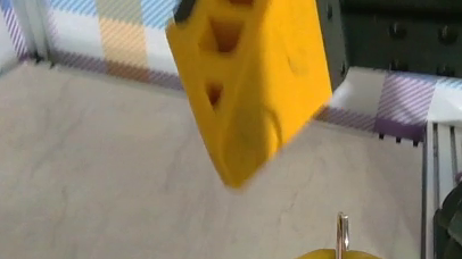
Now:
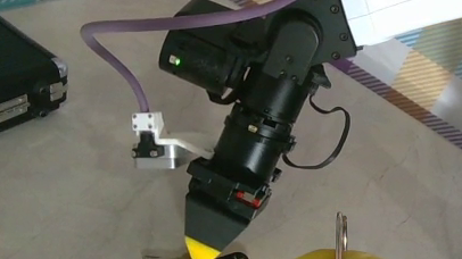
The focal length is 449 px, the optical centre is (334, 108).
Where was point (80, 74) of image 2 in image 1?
out of view
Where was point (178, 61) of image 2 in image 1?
moved
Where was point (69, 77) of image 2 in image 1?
out of view
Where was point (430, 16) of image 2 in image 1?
moved
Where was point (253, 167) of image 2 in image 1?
moved
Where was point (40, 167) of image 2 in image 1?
out of view
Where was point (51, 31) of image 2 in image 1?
out of view
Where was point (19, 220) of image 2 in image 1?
out of view
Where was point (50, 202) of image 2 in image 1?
out of view
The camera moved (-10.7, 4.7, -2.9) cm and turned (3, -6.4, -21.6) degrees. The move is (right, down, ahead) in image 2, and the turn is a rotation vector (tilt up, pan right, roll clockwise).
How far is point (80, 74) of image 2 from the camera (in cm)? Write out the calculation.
Same point in image 1: out of view, so can't triangulate
Depth ≈ 55.6 cm
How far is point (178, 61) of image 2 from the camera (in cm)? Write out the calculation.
Same point in image 1: it moved, so can't triangulate
Depth ≈ 36.3 cm
